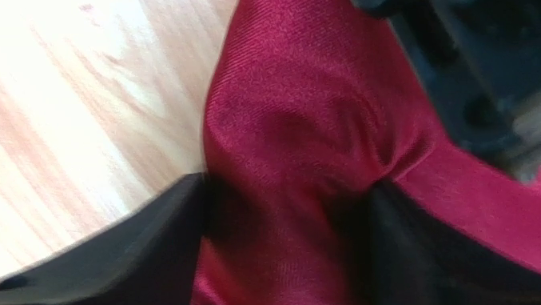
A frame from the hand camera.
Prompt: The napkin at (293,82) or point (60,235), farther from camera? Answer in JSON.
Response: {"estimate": "point (60,235)"}

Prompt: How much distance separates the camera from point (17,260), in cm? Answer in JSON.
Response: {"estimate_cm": 16}

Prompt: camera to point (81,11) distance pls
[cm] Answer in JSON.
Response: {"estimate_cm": 13}

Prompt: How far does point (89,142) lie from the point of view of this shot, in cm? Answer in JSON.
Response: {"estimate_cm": 15}

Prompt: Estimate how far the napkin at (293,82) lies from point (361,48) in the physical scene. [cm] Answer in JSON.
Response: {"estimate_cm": 2}

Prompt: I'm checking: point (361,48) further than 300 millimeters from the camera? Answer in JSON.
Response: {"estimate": false}

